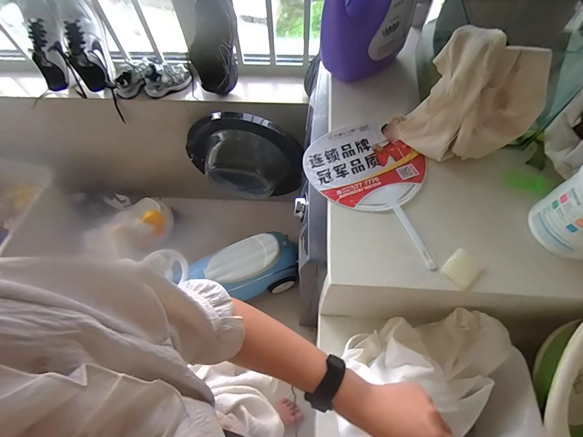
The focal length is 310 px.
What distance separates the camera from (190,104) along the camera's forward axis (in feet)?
3.430

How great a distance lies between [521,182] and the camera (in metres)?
0.539

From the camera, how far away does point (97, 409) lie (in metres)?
0.178

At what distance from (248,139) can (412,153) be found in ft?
1.958

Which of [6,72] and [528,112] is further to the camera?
[6,72]

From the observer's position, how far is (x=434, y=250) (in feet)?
1.592

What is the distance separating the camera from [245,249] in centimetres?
114.4

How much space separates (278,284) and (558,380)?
2.899ft

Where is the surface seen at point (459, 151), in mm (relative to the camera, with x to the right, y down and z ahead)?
(288, -114, 534)

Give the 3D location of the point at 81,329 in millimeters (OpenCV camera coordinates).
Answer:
(-124, 65, 184)

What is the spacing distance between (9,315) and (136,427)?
110 mm

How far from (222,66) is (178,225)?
38.92 inches

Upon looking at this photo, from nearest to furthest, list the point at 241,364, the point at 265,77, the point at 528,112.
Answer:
the point at 241,364
the point at 528,112
the point at 265,77

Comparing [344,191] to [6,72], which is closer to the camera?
[344,191]

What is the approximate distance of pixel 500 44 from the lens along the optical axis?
0.415m

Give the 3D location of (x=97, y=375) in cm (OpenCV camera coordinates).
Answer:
(-11.5, 9.3, 18.4)

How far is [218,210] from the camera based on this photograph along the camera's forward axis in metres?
1.672

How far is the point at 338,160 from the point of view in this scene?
22.46 inches

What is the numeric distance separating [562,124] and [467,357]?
38.3 cm

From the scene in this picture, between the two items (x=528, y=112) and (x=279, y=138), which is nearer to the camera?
(x=528, y=112)

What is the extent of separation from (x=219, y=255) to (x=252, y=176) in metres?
0.316

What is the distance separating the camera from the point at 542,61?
0.425 m

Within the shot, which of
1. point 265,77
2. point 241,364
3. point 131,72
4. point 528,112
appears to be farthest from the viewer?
point 265,77
